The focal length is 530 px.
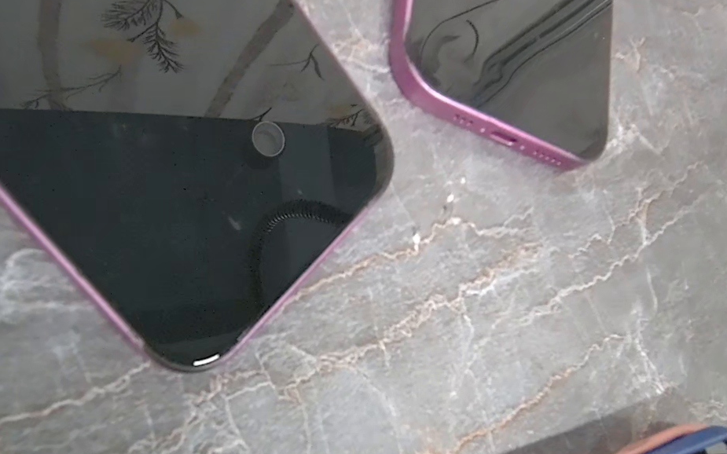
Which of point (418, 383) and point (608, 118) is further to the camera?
point (608, 118)

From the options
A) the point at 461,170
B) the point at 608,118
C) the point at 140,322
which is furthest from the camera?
the point at 608,118

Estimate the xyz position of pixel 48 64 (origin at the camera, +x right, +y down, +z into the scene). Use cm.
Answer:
(-5.5, -2.6, 9.1)

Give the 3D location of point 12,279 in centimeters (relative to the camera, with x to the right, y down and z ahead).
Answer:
(-6.1, 0.8, 8.6)

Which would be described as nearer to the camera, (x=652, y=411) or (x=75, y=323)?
(x=75, y=323)

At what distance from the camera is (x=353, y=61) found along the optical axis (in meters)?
0.135

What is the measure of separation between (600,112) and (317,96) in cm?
9.2

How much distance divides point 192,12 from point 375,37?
49 millimetres

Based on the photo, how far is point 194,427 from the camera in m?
0.094

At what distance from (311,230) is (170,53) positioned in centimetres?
4.1

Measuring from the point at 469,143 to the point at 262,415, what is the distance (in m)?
0.087

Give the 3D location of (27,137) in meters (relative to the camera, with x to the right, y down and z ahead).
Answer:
(-0.056, -0.014, 0.086)

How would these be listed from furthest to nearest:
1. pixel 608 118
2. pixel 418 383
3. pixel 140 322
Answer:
pixel 608 118
pixel 418 383
pixel 140 322

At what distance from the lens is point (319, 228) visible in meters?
0.111

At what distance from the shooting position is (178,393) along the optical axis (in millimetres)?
94

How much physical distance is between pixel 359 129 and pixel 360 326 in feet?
0.134

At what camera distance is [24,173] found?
84mm

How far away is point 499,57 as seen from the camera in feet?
0.496

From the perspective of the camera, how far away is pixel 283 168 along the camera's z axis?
0.110 m

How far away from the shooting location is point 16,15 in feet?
0.297

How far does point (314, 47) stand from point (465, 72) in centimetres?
4.3

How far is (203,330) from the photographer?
0.093m

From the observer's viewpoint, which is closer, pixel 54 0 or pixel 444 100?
pixel 54 0
